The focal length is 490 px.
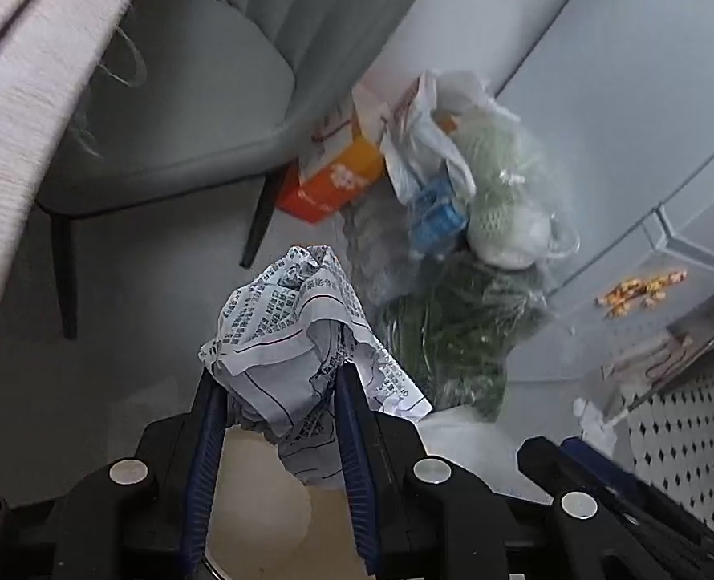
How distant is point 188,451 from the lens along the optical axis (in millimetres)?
81

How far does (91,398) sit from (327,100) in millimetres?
605

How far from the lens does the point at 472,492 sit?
0.076 m

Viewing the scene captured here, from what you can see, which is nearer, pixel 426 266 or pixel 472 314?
pixel 472 314

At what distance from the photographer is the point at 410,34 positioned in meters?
0.930

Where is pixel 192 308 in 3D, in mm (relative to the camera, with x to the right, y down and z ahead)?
(-306, 37, 890)

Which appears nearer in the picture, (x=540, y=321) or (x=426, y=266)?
(x=540, y=321)

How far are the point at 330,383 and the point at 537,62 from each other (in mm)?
1032

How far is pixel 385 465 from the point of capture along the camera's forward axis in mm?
86

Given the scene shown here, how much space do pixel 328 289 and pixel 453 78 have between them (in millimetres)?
926

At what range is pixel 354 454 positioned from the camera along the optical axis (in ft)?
0.305

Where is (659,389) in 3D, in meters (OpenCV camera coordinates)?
(1.006, 0.335, 1.378)

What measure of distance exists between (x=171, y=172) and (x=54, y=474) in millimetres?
534

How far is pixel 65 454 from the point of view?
2.186ft

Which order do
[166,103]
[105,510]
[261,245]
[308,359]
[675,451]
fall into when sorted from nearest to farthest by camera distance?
1. [105,510]
2. [308,359]
3. [166,103]
4. [261,245]
5. [675,451]

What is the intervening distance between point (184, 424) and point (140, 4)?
2.405ft

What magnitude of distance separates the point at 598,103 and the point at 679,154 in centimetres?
20.5

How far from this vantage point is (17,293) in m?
0.731

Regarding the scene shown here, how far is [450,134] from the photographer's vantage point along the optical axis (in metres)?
0.884

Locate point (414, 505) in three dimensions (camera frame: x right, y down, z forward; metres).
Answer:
(0.011, 0.036, 0.077)

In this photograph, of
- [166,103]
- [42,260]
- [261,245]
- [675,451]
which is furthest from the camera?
[675,451]

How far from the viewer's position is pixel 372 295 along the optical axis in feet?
3.387

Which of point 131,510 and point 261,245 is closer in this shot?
point 131,510
